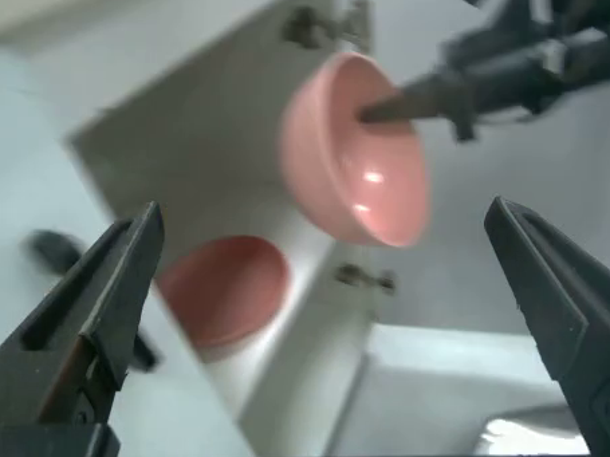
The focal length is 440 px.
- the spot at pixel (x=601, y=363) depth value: 8.1 cm.
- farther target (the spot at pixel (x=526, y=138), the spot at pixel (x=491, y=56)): The spot at pixel (x=526, y=138).
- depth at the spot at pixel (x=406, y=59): 51.5 cm.
